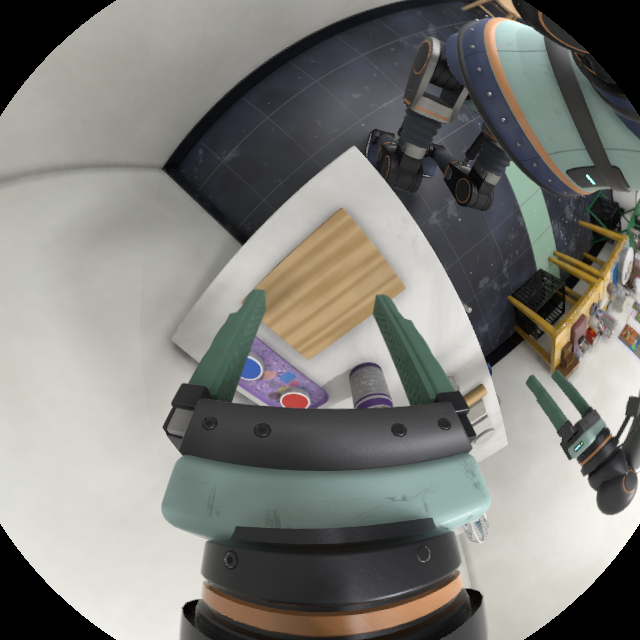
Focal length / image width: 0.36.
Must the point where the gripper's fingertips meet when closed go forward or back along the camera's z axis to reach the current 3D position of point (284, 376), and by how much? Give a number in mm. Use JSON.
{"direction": "forward", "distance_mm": 249}

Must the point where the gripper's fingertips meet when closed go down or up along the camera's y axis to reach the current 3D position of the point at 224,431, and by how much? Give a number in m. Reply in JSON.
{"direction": "down", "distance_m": 0.043}

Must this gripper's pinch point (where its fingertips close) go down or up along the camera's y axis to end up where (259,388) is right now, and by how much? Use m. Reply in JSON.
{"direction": "down", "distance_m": 0.151}

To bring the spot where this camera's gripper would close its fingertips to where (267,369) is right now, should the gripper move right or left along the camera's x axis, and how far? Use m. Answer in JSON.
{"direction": "left", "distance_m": 0.097}

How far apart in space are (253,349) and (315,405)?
0.181 meters

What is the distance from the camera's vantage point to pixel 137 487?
176 millimetres

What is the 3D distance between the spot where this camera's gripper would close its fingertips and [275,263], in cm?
17.2

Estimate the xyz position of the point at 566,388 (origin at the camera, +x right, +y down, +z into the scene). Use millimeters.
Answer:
(406, 113, 204)

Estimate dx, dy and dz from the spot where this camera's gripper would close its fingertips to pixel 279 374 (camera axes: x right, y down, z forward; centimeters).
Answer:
(-7.6, 11.5, 24.6)

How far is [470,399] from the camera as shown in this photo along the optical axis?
44.9 cm

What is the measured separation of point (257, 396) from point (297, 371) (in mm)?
115

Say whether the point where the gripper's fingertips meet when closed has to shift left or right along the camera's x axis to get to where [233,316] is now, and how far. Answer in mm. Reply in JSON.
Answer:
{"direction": "left", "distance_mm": 50}

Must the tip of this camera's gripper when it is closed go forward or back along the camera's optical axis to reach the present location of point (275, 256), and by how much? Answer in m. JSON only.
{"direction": "forward", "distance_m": 0.140}

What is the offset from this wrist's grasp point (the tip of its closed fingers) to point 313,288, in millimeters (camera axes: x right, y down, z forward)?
(-9, -31, 153)

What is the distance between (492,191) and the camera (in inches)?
20.36

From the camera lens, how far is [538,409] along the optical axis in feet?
2.949

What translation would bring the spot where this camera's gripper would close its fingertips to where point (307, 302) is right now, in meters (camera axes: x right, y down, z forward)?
(-0.018, -0.012, 0.163)

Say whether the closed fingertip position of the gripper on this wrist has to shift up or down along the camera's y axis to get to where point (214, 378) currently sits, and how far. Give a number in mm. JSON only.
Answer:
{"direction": "down", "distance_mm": 37}

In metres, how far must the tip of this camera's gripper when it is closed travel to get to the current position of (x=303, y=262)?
0.150
